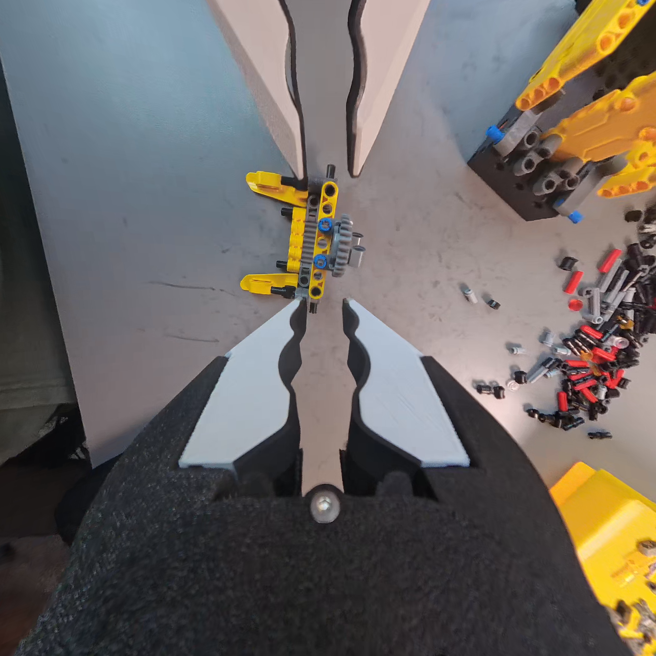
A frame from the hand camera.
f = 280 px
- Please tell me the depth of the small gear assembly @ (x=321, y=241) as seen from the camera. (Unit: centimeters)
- Estimated at 15.0 centimeters.
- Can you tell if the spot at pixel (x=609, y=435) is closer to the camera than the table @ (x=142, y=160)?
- nope
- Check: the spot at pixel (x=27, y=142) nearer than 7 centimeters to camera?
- nope
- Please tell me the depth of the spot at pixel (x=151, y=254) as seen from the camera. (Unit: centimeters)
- 18.0 centimeters from the camera.
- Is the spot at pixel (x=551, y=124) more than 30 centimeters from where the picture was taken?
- nope
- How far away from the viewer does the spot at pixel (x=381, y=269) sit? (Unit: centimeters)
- That's 18.9 centimeters.
